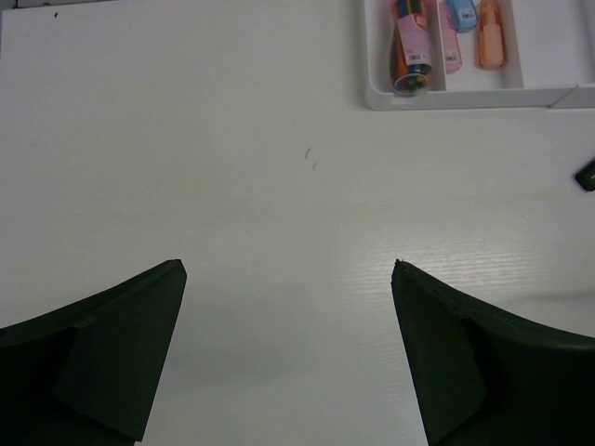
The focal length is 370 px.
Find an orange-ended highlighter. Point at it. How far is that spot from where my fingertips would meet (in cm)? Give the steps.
Where the fingertips would meet: pixel (284, 269), depth ~ 14.9 cm
Orange-ended highlighter: pixel (490, 36), depth ~ 40.3 cm
Ahead = object depth - fingertip depth = 40.3 - 14.9 = 25.4 cm
Right of the fingertips ~ 21.8 cm
Down from the fingertips ~ -22.7 cm
Total distance = sqrt(ahead**2 + right**2 + down**2) = sqrt(25.4**2 + 21.8**2 + (-22.7)**2) = 40.4 cm
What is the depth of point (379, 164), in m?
0.40
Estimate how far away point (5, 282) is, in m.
0.38
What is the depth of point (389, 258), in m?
0.38
